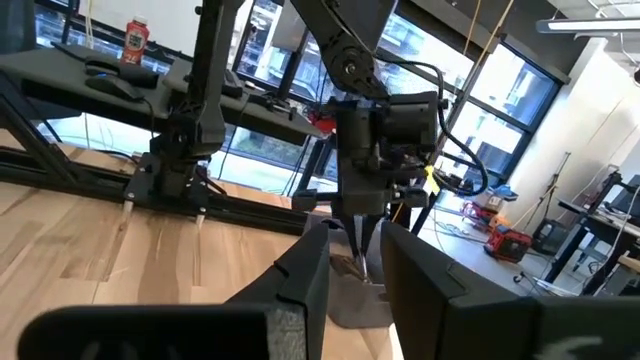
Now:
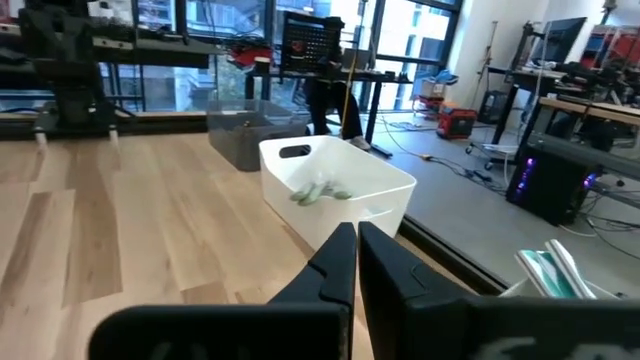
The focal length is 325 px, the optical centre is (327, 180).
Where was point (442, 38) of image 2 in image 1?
[509, 152]
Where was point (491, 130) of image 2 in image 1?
[545, 263]
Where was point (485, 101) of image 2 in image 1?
[541, 228]
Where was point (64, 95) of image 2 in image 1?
[169, 164]
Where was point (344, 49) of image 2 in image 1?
hidden
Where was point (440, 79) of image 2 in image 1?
[499, 192]
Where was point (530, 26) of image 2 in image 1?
[619, 176]
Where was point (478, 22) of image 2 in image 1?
[550, 148]
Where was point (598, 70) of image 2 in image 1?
out of view
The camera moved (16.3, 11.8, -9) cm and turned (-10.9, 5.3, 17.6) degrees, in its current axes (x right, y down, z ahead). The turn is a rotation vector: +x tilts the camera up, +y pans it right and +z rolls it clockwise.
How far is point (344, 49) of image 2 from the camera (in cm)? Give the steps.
In image 1: hidden, so can't triangulate
Estimated depth: about 268.7 cm
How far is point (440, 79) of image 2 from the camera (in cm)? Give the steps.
In image 1: (499, 192)
Lens distortion: small
With the camera's turn undone = (499, 192) rotated by (10.9, -5.3, -17.6) degrees = (453, 84)
Parallax in x = 453 - 440 = 13 px
Pixels from centre = 453 - 327 = 126 px
Depth = (focal length * move right - pixels from centre * move ahead) / parallax = (325 * 16.3 - 126 * (-9)) / 13 = (5297.5 - (-1134)) / 13 = 6431.5 / 13 = 494.7 cm
